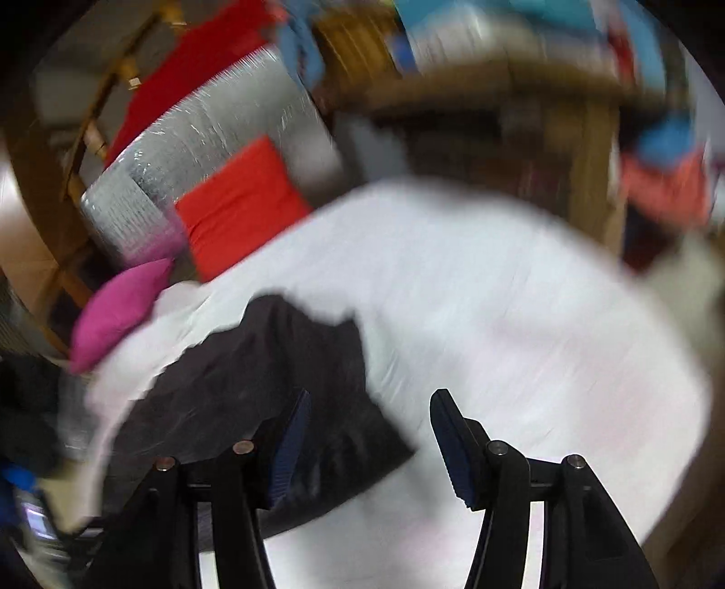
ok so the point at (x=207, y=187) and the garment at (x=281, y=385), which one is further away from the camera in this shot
the point at (x=207, y=187)
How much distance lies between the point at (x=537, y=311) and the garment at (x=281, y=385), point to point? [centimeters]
24.7cm
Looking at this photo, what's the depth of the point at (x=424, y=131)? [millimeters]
760mm
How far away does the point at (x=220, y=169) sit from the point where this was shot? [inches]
29.2in
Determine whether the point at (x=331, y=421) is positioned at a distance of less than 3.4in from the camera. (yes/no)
no
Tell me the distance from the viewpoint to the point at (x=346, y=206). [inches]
24.6in
